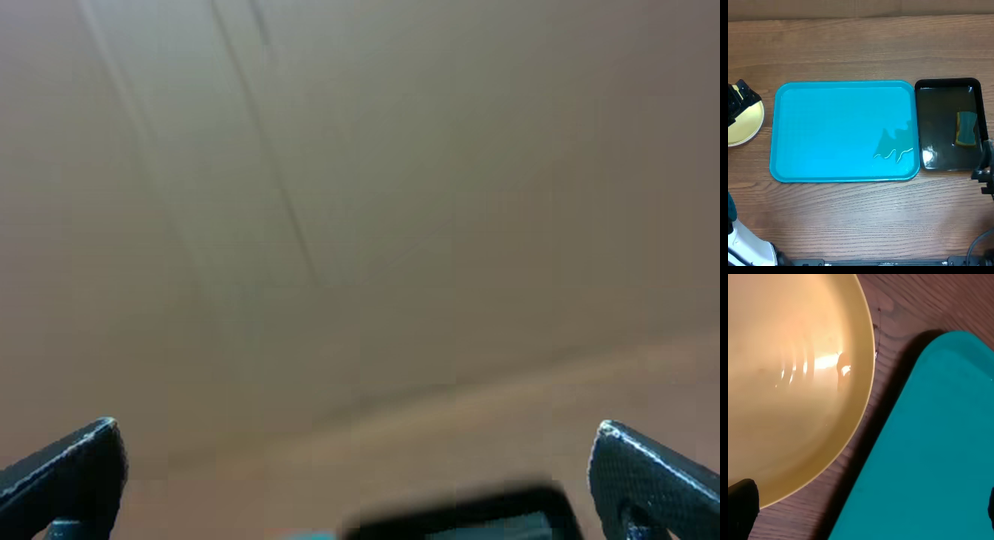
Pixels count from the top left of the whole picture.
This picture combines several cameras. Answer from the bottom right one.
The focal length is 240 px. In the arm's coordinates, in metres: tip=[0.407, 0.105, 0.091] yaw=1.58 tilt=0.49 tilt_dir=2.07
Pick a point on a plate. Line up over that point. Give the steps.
Plate: pixel (732, 377)
Going straight down, the gripper lands at: (819, 426)
Offset right in the image ≈ -0.053 m
Offset up in the image ≈ 0.037 m
Image right, in the arm's axes = (cos(yaw), sin(yaw)) = (cos(1.58), sin(1.58)) = (-0.009, 1.000)
Image up, in the arm's axes = (-sin(yaw), cos(yaw)) = (-1.000, -0.009)
Move = offset right × image right + offset up × image up = -0.053 × (-0.009, 1.000) + 0.037 × (-1.000, -0.009) = (-0.037, -0.053) m
Target = tip + move = (0.407, 0.105) + (-0.037, -0.053) = (0.370, 0.052) m
Length of the move = √((-0.037)² + (-0.053)²) = 0.065 m
Already lined up (within 0.02 m)? 0.065 ≥ 0.02, so no
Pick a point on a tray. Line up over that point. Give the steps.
Tray: pixel (968, 437)
Going straight down, the gripper lands at: (819, 426)
Offset right in the image ≈ 0.164 m
Offset up in the image ≈ -0.035 m
Image right, in the arm's axes = (cos(yaw), sin(yaw)) = (cos(1.58), sin(1.58)) = (-0.009, 1.000)
Image up, in the arm's axes = (-sin(yaw), cos(yaw)) = (-1.000, -0.009)
Move = offset right × image right + offset up × image up = 0.164 × (-0.009, 1.000) + (-0.035) × (-1.000, -0.009) = (0.034, 0.164) m
Target = tip + move = (0.407, 0.105) + (0.034, 0.164) = (0.441, 0.269) m
Length of the move = √(0.034² + 0.164²) = 0.167 m
Already lined up (within 0.02 m)? 0.167 ≥ 0.02, so no
